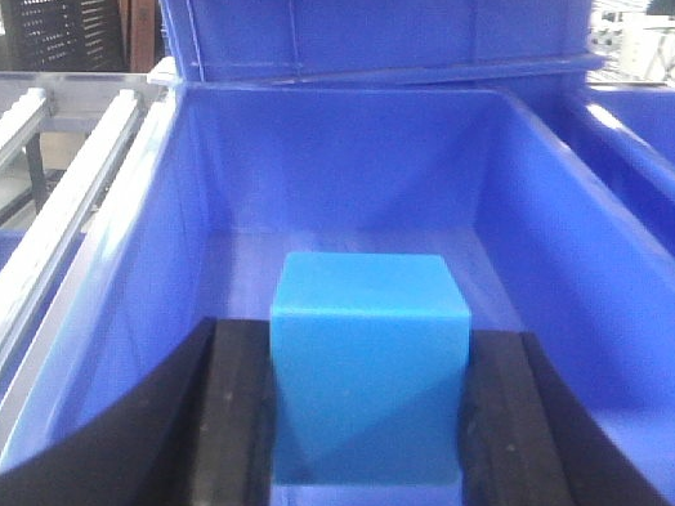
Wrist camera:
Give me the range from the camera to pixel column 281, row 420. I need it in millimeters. Its depth is about 114 millimeters.
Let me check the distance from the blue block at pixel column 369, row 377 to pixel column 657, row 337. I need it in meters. The distance is about 0.334 meters.
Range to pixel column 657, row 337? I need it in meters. I'd estimate 0.387 meters.
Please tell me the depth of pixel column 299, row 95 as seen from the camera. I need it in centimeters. Depth: 64.7 centimeters.
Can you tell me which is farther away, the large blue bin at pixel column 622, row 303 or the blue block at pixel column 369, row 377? The more distant is the large blue bin.
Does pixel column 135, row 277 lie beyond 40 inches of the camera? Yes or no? No.
